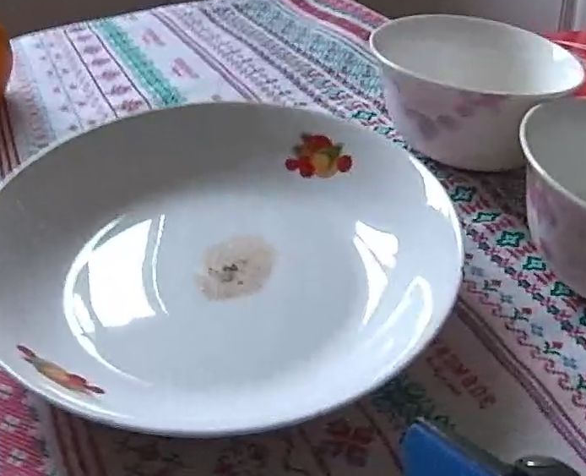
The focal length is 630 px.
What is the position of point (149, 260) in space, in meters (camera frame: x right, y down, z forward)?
(-0.057, 0.009, 0.249)

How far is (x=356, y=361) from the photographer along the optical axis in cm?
19.5

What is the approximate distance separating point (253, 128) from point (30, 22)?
0.835 metres

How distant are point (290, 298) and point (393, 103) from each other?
12.0 cm

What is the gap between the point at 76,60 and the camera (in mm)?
425

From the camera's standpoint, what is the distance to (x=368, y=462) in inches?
7.09

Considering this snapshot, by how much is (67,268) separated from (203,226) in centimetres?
6.1

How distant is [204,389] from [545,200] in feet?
0.450

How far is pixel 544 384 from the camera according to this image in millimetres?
203

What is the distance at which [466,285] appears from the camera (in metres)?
0.244

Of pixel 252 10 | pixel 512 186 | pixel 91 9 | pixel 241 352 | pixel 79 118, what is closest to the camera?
pixel 241 352

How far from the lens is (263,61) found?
1.362 feet

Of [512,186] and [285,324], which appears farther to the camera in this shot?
[512,186]

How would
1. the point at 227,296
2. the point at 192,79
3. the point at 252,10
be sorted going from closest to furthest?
the point at 227,296
the point at 192,79
the point at 252,10

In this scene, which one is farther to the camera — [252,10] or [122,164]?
[252,10]

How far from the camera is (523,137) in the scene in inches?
9.08

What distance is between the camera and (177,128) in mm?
286

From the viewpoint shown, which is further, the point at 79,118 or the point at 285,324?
the point at 79,118

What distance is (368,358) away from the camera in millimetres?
192

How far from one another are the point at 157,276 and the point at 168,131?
3.05 inches

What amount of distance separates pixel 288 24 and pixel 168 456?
1.242 feet

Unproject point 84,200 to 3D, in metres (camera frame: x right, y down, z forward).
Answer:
(-0.089, -0.017, 0.260)

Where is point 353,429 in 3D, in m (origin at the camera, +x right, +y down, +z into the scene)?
(0.020, 0.059, 0.190)
